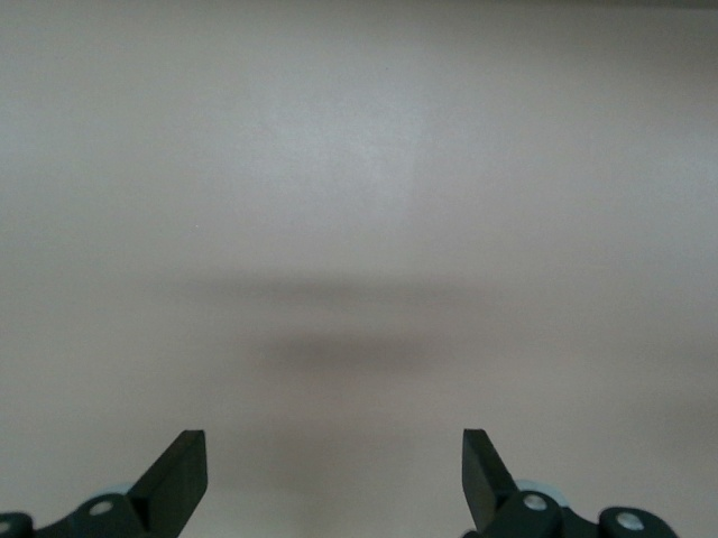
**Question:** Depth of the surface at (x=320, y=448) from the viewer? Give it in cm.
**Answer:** 60.9 cm

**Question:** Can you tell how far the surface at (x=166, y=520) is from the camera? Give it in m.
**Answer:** 0.122 m

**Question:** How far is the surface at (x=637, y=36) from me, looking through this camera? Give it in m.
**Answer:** 0.525 m

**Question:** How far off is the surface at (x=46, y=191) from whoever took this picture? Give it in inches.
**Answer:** 21.2 in

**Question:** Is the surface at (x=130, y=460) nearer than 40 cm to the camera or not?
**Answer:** no

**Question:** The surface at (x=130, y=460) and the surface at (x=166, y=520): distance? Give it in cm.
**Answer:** 58.1 cm

